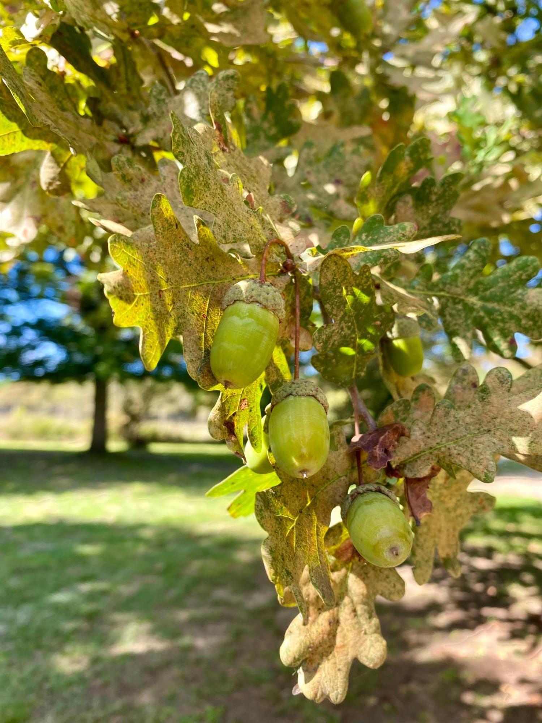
How broad is the brown dried leaf @ (339, 629)? In inches, please. Leave out the unit. 1.3
The acorn cap @ (256, 295) — how long is it? In inches, please. Leave out the unit. 0.6
Report the depth value at the cluster of acorn @ (303, 415). In inches, please. Leave out the unit. 8.0
Any idea how far the yellowing oak leaf @ (304, 525) is from the brown dried leaf @ (339, 629)? In inches, please. Leave out the unit. 2.0
What is the maximum extent of the ripe green acorn @ (246, 332)? In inches, please. Leave out the unit. 1.1
